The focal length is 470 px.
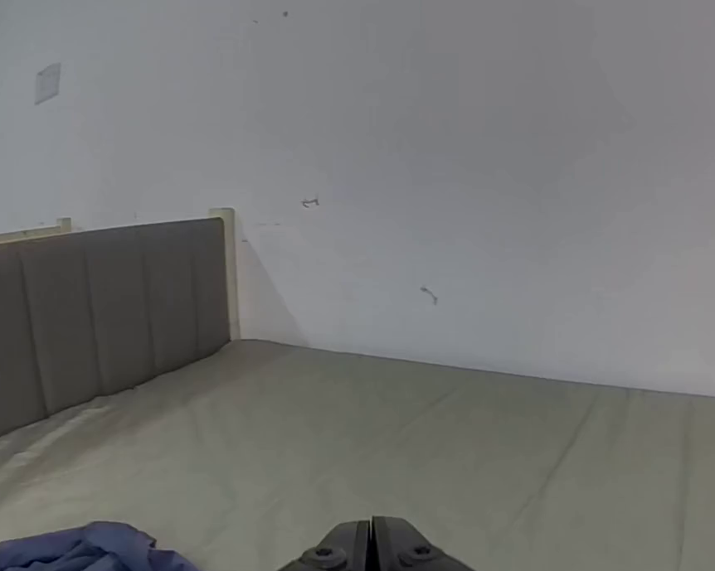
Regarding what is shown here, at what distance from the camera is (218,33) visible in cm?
129.5

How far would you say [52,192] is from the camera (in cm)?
176.2

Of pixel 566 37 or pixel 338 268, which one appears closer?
pixel 566 37

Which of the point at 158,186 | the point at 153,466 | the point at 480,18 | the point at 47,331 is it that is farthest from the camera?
the point at 158,186

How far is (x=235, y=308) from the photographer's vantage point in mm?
1391

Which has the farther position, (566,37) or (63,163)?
(63,163)

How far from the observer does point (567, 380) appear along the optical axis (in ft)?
3.262

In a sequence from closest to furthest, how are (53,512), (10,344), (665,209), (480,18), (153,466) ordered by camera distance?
(53,512)
(153,466)
(10,344)
(665,209)
(480,18)

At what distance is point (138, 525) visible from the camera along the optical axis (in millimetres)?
515

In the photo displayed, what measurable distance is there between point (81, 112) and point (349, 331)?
1412 millimetres

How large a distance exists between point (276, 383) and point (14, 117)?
204.1 cm

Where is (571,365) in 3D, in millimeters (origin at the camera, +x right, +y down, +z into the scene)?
(502, 183, 1024)

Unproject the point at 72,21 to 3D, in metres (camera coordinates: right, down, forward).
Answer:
(-1.221, -1.144, 1.592)

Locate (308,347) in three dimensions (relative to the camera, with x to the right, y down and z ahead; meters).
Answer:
(-0.141, 0.175, 1.325)

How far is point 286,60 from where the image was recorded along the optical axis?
1214 mm

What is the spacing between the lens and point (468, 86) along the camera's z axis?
3.373 feet

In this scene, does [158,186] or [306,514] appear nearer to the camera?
[306,514]

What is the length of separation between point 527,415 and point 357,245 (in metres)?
0.608

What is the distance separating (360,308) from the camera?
123.6cm

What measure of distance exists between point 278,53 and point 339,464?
3.580ft

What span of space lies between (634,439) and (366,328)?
28.50 inches

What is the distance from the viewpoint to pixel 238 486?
2.021 ft

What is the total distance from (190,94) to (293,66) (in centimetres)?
38.7
